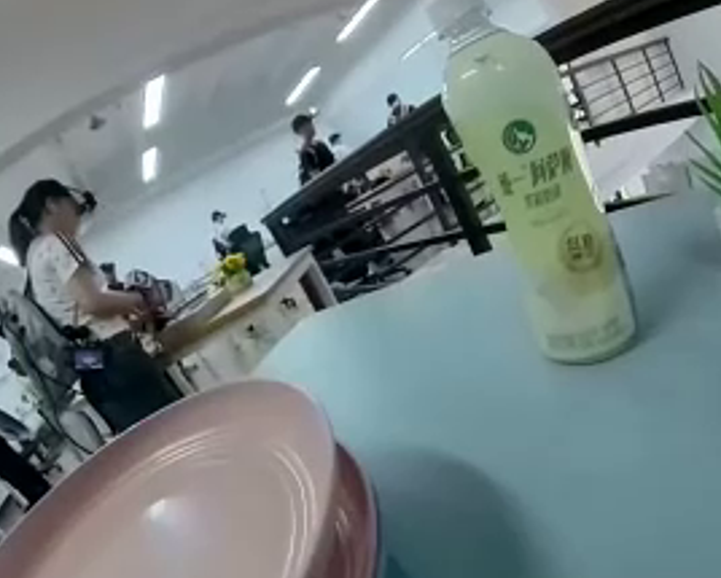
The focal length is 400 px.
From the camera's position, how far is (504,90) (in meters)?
0.205

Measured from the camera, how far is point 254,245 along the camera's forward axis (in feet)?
13.888

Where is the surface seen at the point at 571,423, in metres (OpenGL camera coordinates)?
(0.115, -0.066, -0.204)

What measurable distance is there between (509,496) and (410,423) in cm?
10.2

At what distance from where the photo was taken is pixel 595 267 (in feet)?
0.734

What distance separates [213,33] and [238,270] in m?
1.673

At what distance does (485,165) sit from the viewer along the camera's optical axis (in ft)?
0.757

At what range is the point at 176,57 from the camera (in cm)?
224.2

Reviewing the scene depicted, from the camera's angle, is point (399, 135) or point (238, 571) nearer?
point (238, 571)

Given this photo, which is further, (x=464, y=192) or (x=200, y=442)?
(x=464, y=192)

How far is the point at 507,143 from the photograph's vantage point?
213mm

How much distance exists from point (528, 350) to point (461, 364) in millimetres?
52

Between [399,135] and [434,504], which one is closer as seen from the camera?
[434,504]

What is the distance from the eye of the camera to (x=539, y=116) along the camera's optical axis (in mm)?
205

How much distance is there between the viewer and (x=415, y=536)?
0.176 m

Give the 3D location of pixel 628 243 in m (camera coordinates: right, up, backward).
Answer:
(0.253, 0.052, -0.375)

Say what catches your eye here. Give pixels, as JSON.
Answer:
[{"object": "pink plate", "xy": [359, 514]}]
